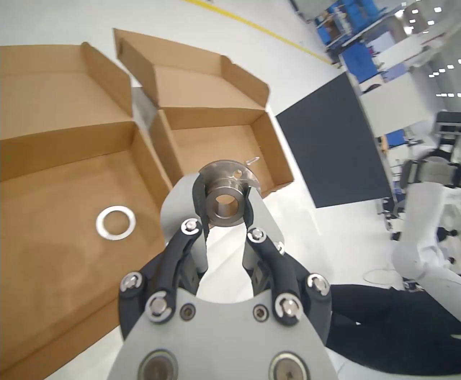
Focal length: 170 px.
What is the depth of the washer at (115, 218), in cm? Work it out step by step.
True size ≈ 4.9 cm
Endpoints: (115, 205), (115, 240)
Size in pixels = 240 − 205 = 35 px
Depth = focal length × true size ÷ size in pixels = 170 × 4.9 ÷ 35 = 23.8 cm
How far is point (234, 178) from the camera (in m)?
0.137
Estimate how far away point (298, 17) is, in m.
3.991
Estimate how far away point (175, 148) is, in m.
0.273
